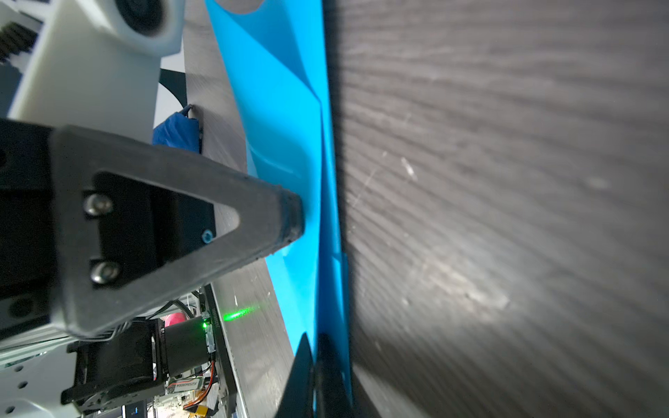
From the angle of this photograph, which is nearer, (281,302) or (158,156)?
(158,156)

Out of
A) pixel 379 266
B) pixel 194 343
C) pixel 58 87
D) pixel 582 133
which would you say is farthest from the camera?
pixel 194 343

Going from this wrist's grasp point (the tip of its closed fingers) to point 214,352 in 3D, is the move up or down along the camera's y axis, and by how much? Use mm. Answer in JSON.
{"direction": "down", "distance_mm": 137}

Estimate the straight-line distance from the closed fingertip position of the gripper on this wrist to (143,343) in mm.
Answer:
308

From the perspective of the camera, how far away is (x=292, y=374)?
0.235 ft

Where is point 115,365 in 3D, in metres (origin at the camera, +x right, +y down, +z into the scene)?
(-0.235, 0.165, 0.265)

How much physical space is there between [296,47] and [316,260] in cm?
6.7

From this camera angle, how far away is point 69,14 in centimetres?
8.4

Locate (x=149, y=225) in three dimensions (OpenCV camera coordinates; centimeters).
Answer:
(-6.7, 0.5, 9.1)

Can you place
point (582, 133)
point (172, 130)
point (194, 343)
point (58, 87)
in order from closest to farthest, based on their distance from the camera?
point (582, 133) → point (58, 87) → point (172, 130) → point (194, 343)

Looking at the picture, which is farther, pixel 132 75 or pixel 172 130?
pixel 172 130

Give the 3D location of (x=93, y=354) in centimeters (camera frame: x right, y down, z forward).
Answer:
(-25.7, 15.2, 26.2)

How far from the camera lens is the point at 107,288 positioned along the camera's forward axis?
3.04 inches

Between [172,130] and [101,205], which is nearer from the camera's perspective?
[101,205]

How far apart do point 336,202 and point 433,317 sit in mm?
39

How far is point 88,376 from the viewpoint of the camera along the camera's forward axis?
0.25m

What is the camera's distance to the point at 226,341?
31.0 centimetres

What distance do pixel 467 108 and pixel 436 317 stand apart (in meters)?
0.04

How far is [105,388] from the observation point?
25.3cm

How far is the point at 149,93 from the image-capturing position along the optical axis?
0.374 feet

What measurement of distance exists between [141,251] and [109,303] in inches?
0.71

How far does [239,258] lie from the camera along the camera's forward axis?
2.99 inches

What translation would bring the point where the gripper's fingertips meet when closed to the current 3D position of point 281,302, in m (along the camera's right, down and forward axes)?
(-0.020, -0.005, 0.029)

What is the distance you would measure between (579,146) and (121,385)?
0.40m

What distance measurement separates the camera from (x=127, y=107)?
4.27 inches

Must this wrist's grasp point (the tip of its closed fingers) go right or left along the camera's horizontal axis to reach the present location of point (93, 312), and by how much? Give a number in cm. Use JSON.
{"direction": "left", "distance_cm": 7.4}
